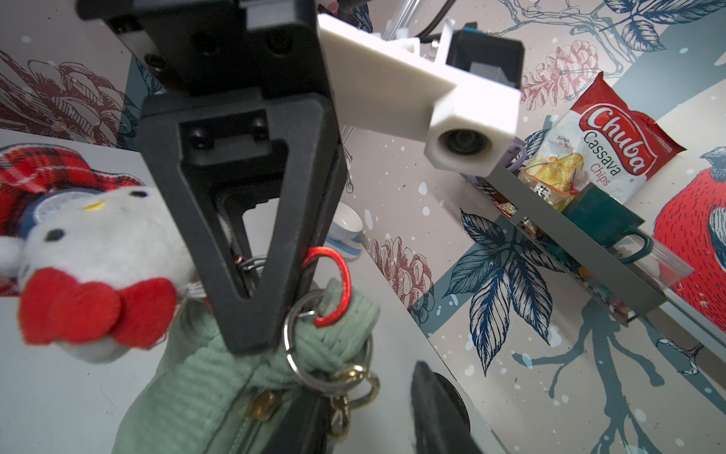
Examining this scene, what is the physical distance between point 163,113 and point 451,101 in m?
0.100

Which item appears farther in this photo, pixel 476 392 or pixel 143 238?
pixel 476 392

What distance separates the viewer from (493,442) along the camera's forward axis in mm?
574

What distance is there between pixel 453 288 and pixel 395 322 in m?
0.175

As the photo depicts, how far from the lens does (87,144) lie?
0.529m

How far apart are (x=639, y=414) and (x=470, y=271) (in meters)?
0.371

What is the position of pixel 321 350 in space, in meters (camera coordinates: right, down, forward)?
(-0.013, 0.036, 0.087)

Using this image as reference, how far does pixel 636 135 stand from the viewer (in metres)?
0.427

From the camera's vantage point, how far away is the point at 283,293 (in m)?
0.085

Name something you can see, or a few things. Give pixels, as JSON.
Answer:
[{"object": "silver key ring", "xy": [292, 346]}]

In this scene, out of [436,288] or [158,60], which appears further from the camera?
[436,288]

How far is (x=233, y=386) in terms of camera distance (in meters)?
0.086

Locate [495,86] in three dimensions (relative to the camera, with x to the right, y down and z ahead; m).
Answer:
(0.049, -0.049, 0.098)

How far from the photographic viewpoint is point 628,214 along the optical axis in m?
0.362

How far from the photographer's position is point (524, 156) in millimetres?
448

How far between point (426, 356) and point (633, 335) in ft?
1.289

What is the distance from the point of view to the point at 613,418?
20.06 inches

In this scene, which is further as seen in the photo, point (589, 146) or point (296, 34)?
point (589, 146)
